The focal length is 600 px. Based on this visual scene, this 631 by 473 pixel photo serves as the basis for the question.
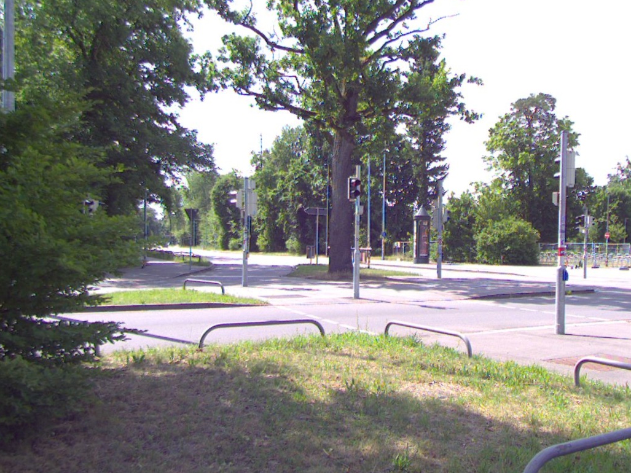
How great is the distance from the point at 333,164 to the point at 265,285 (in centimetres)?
776

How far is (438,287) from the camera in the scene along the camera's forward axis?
18.5 metres

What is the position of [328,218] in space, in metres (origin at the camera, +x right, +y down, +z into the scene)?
(0.58, -0.70, 24.58)

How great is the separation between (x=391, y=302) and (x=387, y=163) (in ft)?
195

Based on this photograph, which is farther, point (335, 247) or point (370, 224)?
point (370, 224)

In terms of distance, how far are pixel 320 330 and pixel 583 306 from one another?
752 centimetres

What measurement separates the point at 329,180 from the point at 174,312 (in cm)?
1402

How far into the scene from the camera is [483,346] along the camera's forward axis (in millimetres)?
8831

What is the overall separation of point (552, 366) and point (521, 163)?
76154 millimetres

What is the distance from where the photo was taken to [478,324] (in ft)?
36.9

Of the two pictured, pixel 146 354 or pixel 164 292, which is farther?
pixel 164 292

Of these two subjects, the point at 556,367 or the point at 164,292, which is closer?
the point at 556,367

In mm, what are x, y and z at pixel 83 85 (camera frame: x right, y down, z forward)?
(-1852, -1162, 4993)

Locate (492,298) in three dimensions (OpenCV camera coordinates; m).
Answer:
(4.77, 1.60, 15.96)

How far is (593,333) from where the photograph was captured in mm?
9931

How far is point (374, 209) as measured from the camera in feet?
249

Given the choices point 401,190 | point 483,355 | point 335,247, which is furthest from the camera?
point 401,190

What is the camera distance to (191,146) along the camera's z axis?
3345 centimetres

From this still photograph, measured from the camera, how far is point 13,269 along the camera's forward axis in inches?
151

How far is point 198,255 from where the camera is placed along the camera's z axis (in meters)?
41.1

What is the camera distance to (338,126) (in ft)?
79.4

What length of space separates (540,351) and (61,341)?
6307 millimetres

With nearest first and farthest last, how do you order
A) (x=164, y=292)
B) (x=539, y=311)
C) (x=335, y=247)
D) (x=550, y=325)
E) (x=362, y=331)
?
(x=362, y=331) → (x=550, y=325) → (x=539, y=311) → (x=164, y=292) → (x=335, y=247)
